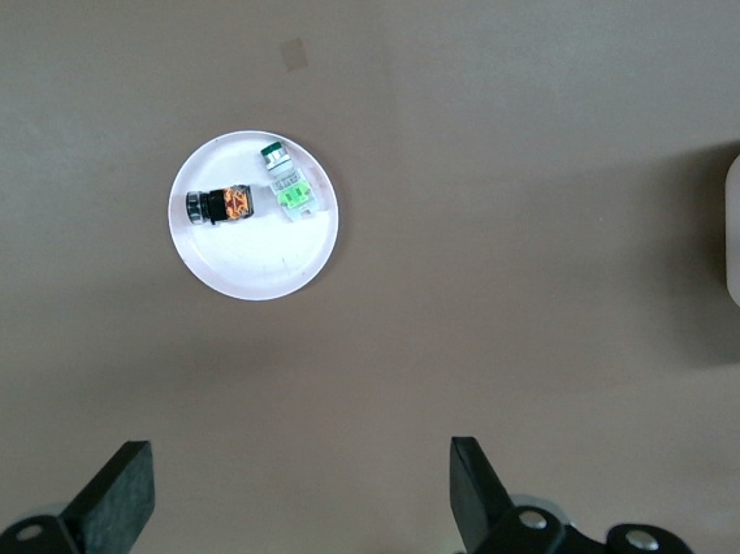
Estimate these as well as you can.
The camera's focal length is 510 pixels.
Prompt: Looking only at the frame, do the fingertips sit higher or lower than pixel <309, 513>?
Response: higher

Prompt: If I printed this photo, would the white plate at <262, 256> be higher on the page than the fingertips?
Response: yes

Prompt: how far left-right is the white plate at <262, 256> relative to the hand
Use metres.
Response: 0.07 metres to the left

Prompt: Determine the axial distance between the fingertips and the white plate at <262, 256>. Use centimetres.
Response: around 41 centimetres

